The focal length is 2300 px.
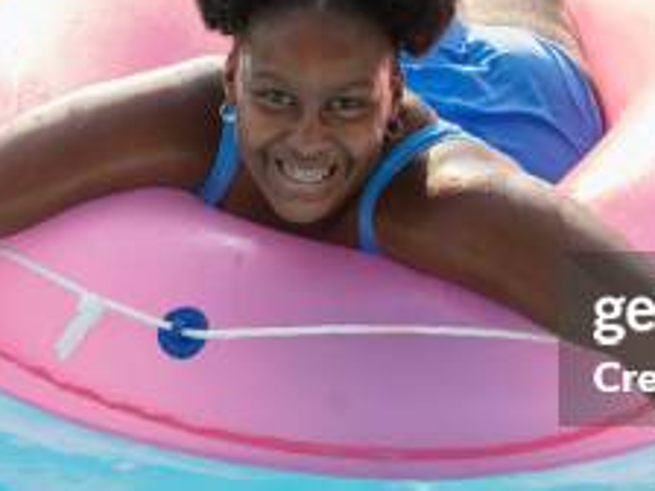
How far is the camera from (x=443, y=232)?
10.3ft

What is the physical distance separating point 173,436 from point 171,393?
7 centimetres

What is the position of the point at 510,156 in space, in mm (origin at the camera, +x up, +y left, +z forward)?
(141, -289, 3625)

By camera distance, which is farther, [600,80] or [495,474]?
[600,80]

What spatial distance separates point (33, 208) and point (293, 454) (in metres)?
0.52

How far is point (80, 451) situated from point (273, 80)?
726 millimetres

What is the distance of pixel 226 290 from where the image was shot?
321 centimetres

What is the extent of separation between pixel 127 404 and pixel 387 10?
699mm

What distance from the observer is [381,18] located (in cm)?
301

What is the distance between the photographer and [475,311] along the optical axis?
317 centimetres

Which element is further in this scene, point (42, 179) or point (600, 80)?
point (600, 80)

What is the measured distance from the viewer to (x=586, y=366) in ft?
10.4

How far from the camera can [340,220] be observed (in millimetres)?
3263

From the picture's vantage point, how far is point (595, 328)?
3.07 meters

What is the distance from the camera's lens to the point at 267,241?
3240 millimetres

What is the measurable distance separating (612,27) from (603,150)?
2.11 ft

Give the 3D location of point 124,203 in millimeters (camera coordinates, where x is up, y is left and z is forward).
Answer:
(62, 294, 3339)

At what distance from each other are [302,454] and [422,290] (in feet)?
0.92

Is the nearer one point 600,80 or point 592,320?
point 592,320

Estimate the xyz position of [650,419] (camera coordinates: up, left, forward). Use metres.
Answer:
(-0.25, -0.46, 3.24)

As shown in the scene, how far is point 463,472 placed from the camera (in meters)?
3.19
